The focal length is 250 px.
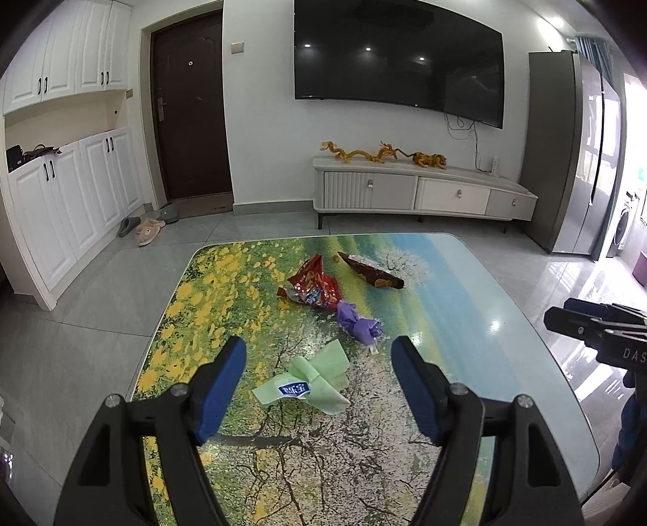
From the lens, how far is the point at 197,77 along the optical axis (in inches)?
63.69

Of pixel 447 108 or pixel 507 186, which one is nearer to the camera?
pixel 447 108

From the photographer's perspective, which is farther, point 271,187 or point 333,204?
point 271,187

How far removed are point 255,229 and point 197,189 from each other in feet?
3.833

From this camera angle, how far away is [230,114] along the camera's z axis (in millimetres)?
1385

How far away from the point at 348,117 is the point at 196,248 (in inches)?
50.52

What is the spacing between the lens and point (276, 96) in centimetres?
133.9

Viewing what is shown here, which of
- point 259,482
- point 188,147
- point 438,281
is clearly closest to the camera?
point 259,482

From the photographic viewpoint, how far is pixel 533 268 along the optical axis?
4.087 feet

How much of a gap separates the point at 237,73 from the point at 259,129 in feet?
1.480

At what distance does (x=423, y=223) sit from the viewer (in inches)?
65.90

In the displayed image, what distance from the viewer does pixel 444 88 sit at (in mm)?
1258

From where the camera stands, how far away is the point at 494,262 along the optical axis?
1290mm

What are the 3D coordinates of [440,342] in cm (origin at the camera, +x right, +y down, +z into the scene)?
(15.2, 10.2, 28.7)

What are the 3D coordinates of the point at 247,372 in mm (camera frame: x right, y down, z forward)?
(-87, 124, 256)

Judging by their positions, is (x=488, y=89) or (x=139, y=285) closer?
(x=139, y=285)

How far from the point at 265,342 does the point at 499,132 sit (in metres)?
2.230

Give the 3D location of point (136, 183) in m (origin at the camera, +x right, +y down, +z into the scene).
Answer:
(-1.835, -0.807, 1.860)

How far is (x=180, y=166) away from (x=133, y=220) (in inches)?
29.07

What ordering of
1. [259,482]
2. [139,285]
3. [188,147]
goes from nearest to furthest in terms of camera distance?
[259,482] < [139,285] < [188,147]

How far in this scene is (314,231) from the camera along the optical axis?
155.0 centimetres

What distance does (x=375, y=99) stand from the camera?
1.329 m

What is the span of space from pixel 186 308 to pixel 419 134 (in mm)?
1761
